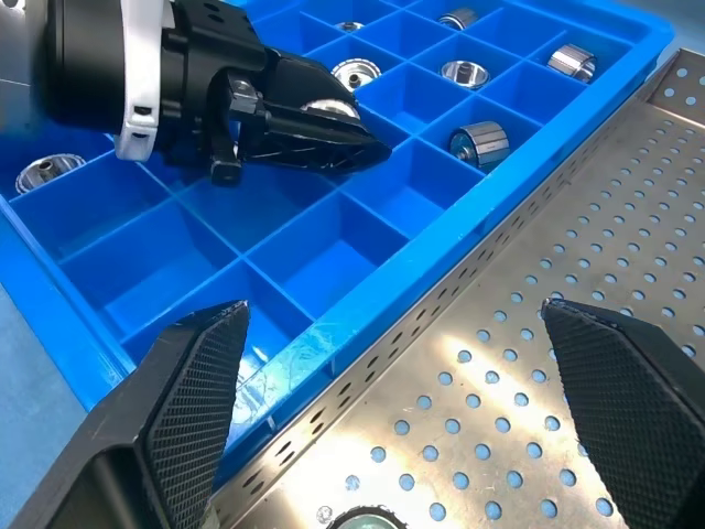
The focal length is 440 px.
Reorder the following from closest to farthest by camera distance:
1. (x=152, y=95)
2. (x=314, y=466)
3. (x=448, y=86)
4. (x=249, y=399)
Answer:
(x=249, y=399)
(x=152, y=95)
(x=314, y=466)
(x=448, y=86)

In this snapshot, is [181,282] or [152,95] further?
[181,282]

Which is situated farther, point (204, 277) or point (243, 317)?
point (204, 277)

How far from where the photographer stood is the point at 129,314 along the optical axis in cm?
21.0

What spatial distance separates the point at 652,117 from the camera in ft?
1.04

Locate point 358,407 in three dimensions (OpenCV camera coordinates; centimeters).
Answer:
(0.5, 6.2, 18.9)

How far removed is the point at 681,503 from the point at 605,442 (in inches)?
0.65

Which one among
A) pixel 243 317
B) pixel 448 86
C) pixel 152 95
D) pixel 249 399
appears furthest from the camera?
pixel 448 86

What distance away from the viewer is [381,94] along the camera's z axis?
0.911 ft

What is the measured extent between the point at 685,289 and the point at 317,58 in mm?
263

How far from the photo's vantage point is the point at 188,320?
0.279 feet

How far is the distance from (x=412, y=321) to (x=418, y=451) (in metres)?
0.05

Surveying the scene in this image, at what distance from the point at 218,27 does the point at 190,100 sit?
3.1 cm

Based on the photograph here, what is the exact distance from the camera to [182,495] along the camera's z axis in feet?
0.22

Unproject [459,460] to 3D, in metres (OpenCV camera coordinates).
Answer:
(0.047, 0.081, 0.178)

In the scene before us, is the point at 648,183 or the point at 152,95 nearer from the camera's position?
the point at 152,95

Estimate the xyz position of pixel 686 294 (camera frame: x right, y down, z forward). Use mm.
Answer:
(183, 16, 231)

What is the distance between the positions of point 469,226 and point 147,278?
0.525 feet

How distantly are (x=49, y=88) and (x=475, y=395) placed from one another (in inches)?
8.00

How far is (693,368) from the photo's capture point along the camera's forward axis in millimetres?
66

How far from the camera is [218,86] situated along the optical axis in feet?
0.54

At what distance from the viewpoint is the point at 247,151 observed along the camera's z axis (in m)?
0.18

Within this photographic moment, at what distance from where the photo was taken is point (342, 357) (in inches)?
5.78
